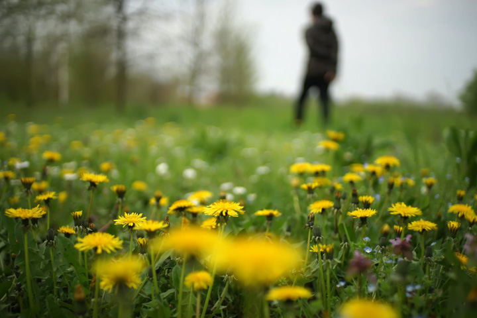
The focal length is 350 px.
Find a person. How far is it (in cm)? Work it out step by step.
Location: (318, 62)
Endpoints: (299, 126), (321, 5)
Size in pixels = sqrt((321 - 299)**2 + (126 - 5)**2) = 123 px
Real size ~ 171.7 cm
Depth = focal length * real size / size in pixels = 350 * 171.7 / 123 = 488.6 cm
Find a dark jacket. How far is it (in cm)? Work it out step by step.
Location: (322, 47)
Endpoints: (320, 75), (322, 16)
Size in pixels = sqrt((322 - 320)**2 + (75 - 16)**2) = 59 px
Real size ~ 82.4 cm
Depth = focal length * real size / size in pixels = 350 * 82.4 / 59 = 488.8 cm
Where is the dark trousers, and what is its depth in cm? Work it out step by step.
Location: (322, 96)
Endpoints: (302, 119), (320, 75)
Size in pixels = sqrt((320 - 302)**2 + (119 - 75)**2) = 48 px
Real size ~ 67.4 cm
Depth = focal length * real size / size in pixels = 350 * 67.4 / 48 = 491.5 cm
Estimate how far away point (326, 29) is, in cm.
482.9
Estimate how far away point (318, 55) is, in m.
4.87
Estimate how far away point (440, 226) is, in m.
1.82
